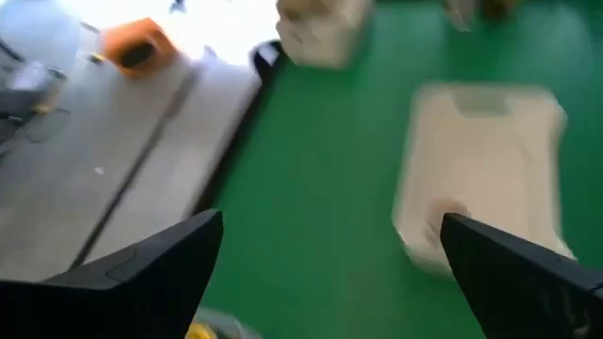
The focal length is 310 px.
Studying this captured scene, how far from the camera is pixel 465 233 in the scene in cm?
9.2

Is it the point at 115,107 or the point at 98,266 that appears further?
the point at 115,107

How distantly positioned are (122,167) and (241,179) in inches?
66.55

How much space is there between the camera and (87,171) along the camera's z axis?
188.4 cm

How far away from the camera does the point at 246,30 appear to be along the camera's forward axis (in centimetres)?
226.2

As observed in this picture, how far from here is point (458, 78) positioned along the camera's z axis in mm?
459

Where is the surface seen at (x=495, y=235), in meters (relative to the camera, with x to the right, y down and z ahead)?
(0.053, 0.017, 0.083)

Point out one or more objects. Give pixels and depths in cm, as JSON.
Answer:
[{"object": "white bin", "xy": [480, 169], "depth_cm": 37.4}]

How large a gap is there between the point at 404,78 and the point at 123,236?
1.581m

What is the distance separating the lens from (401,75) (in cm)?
49.0

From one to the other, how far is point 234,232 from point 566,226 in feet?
1.285

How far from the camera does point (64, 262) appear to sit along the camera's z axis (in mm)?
1554

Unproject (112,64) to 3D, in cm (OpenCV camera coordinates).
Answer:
(-158.6, -89.6, 250.1)

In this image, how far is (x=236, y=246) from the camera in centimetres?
41.0

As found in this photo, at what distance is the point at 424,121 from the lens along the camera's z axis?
0.375m

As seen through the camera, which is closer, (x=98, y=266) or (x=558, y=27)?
(x=98, y=266)

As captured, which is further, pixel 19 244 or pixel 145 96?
pixel 145 96

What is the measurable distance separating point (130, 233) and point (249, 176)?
137.7cm
